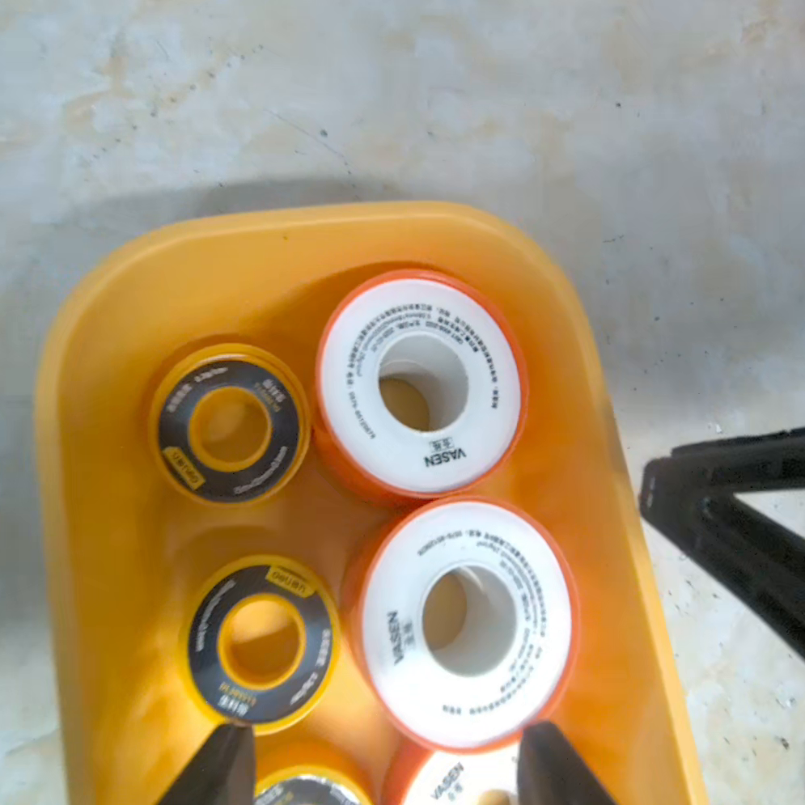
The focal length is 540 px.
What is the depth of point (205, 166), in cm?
23.1
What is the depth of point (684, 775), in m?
0.151
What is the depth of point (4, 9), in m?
0.227
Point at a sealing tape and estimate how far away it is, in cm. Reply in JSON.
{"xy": [417, 353], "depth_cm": 18.5}
